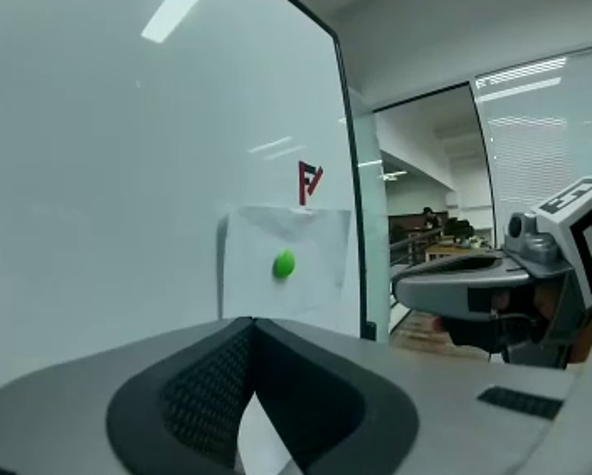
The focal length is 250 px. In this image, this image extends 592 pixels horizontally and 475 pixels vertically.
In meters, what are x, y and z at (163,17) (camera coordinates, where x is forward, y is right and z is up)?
(0.161, -0.118, 0.203)

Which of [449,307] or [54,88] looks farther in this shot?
[449,307]

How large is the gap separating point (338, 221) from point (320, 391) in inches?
13.08

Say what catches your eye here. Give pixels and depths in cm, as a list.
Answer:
- paper [305, 243]: 32.6 cm

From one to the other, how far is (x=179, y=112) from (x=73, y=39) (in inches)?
4.17

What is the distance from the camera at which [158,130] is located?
17.2 cm

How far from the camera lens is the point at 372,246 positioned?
215.2 centimetres

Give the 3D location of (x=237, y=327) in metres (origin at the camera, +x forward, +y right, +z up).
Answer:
(0.104, -0.023, -0.038)

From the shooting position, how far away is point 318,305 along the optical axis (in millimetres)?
352

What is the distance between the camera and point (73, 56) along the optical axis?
110mm

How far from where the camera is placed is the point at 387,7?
1.895 meters

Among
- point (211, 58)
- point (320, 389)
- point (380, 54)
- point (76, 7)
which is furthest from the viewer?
point (380, 54)

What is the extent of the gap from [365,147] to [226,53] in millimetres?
2159

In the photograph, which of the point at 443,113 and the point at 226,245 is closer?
the point at 226,245

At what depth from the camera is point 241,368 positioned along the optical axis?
0.334 feet

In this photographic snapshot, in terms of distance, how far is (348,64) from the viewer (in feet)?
7.571

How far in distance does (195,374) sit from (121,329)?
4.93 inches

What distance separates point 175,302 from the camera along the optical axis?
0.190 metres
